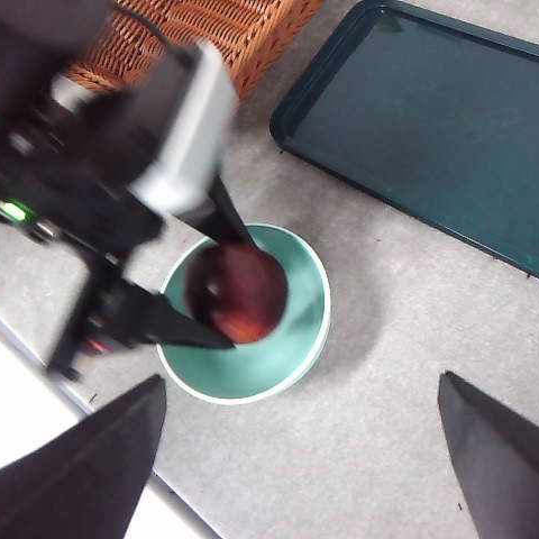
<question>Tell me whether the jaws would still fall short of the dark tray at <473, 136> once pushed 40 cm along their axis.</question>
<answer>no</answer>
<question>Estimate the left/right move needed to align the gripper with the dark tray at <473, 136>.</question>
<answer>12.7 cm right</answer>
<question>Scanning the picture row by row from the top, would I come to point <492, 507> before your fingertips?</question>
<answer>no</answer>
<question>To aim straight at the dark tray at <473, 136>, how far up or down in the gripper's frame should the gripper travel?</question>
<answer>2.7 cm up</answer>
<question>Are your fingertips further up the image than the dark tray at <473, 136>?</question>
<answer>no</answer>
